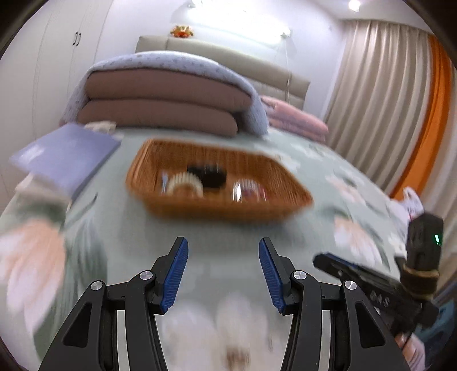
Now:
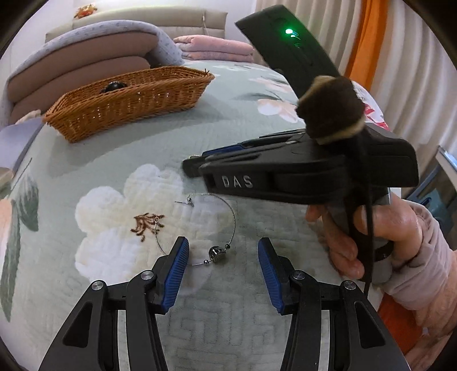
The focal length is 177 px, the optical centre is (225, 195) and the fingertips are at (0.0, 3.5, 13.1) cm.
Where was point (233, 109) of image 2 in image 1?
[315, 234]
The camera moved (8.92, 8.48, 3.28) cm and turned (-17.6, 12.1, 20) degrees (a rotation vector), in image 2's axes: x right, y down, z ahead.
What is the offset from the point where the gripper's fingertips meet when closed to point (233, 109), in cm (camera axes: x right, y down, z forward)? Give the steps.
Match in image 1: (315, 234)
Lens distortion: too large to triangulate
Depth ≈ 30.2 cm
Right of the camera ≈ 1.6 cm
Down from the camera ≈ -16.0 cm
Offset = (right, down, depth) − fingertips = (1.6, -16.0, 30.2) − (0.0, 3.5, 13.1) = (1.6, -19.5, 17.1) cm
Between the fingers? no
